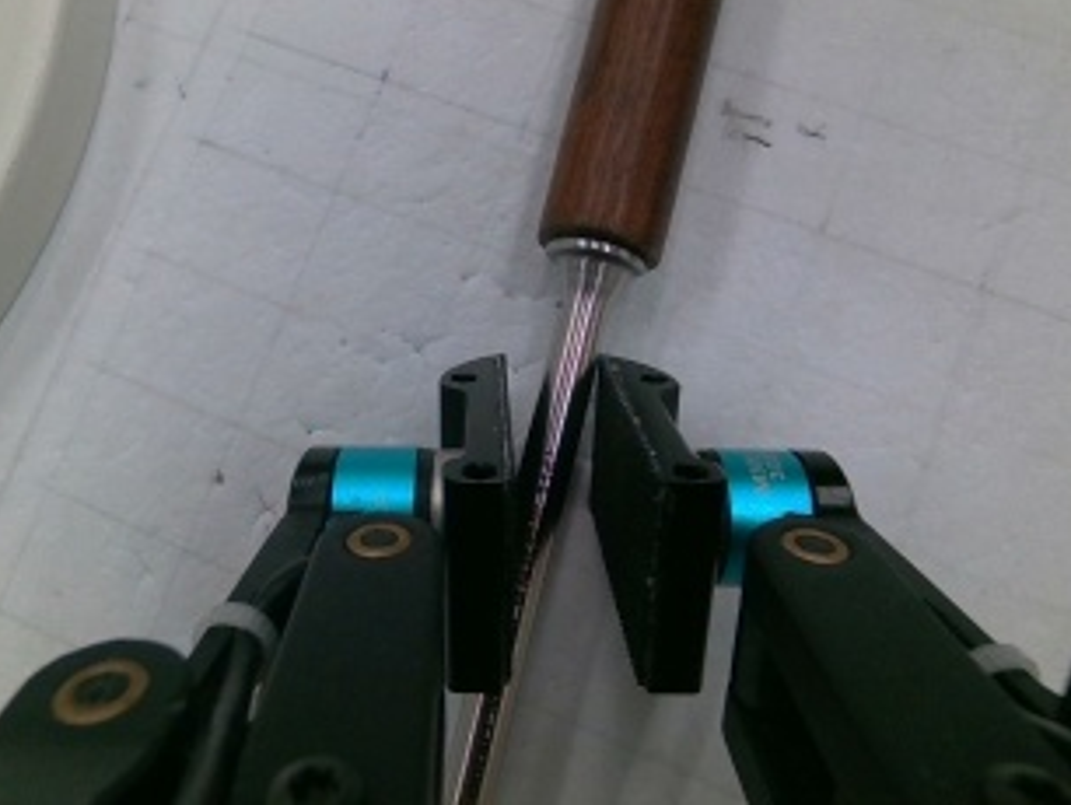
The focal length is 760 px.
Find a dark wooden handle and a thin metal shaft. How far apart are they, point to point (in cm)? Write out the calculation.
Dark wooden handle: at (621, 155), depth ~ 10.3 cm
Thin metal shaft: at (600, 264), depth ~ 10.6 cm
Difference across the image ~ 1.5 cm
Depth difference = 10.6 - 10.3 = 0.3 cm
Straight-line distance = sqrt(difference across the image**2 + depth difference**2) = sqrt(1.5**2 + 0.3**2) = 1.5 cm
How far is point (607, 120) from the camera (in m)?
0.10
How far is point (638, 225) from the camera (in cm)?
10.3
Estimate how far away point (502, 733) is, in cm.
10.6
